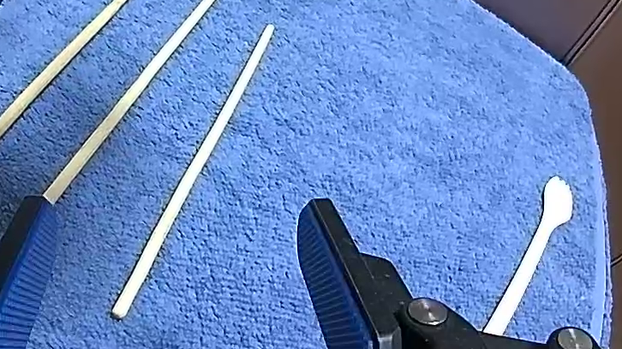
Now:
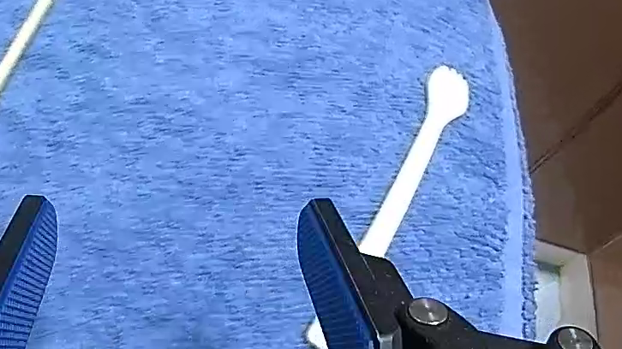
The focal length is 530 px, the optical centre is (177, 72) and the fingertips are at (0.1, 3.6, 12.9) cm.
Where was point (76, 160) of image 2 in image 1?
[277, 224]
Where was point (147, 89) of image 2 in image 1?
[334, 168]
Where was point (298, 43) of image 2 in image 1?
[449, 143]
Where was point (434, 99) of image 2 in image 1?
[547, 206]
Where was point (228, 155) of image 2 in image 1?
[395, 235]
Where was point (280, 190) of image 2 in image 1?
[432, 270]
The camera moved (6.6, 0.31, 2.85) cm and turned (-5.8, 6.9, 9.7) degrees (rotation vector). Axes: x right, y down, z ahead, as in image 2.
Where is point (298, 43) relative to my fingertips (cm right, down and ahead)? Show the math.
In image 1: (449, 143)
Lens distortion: too large to triangulate
Estimated depth ≈ 28.0 cm
Right of the camera = (x - centre x) × depth / focal length = (298 - 177) × 28.0 / 530 = 6.4 cm
Down from the camera = (y - centre y) × depth / focal length = (43 - 72) × 28.0 / 530 = -1.5 cm
From the fingertips = (right, down, depth) - fingertips = (6.4, -1.5, 28.0) - (0.1, 3.6, 12.9) = (6.3, -5.1, 15.1) cm
If I closed now, would that point be between the fingertips? no
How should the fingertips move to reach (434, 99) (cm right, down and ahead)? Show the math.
In image 1: (547, 206)
Lens distortion: too large to triangulate
Estimated depth ≈ 27.2 cm
Right of the camera ≈ 14.4 cm
Down from the camera ≈ 1.5 cm
From the fingertips = (right, down, depth) - fingertips = (14.4, 1.5, 27.2) - (0.1, 3.6, 12.9) = (14.3, -2.1, 14.3) cm
If I closed now, would that point be between the fingertips? no
